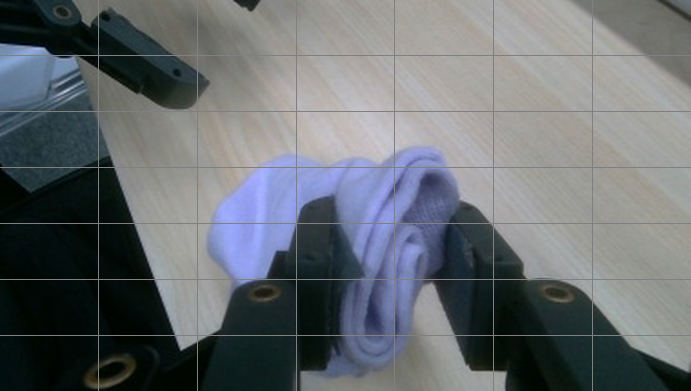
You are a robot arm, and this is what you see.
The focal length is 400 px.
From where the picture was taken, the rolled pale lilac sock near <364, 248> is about 8.0 centimeters away.
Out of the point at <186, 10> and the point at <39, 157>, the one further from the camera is the point at <39, 157>.
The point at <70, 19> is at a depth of 12.9 centimeters.
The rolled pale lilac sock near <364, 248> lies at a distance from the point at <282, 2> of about 19.2 centimeters.
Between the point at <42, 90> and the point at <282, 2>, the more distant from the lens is the point at <42, 90>.
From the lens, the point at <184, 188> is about 17.9 centimeters away.
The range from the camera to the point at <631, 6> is 19.4 centimeters.
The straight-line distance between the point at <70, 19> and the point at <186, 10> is 11.4 centimeters.
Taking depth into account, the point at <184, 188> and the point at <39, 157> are 99.9 centimeters apart.
